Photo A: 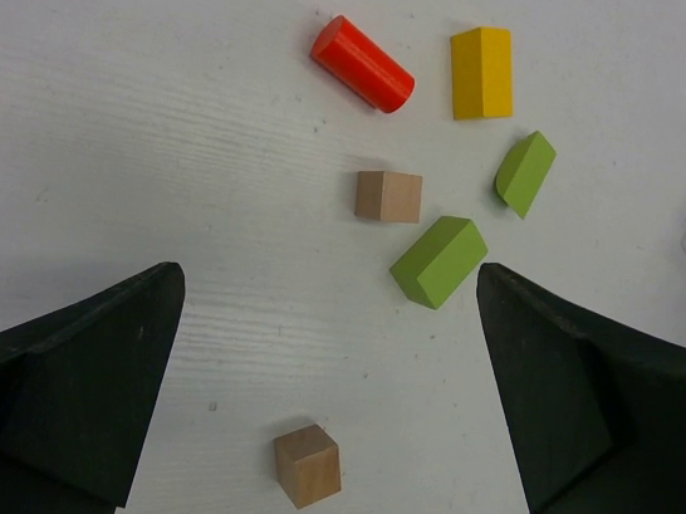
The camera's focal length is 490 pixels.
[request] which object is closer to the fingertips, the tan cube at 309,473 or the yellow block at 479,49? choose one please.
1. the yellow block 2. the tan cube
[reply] 2
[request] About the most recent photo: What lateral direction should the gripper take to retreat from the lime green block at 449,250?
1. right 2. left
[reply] 2
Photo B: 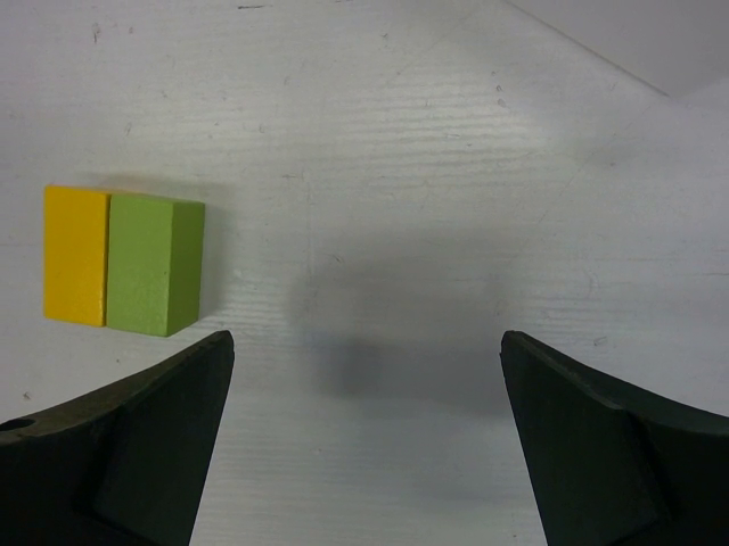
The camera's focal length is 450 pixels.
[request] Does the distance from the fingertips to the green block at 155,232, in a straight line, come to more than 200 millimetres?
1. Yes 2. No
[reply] 2
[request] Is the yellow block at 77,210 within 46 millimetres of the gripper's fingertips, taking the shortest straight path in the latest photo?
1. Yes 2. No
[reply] 2
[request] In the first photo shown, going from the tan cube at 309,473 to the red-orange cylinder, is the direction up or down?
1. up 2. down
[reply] 1
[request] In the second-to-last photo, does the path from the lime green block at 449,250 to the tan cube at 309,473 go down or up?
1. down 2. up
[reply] 1
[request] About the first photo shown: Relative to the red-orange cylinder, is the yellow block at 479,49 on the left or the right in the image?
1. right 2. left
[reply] 1
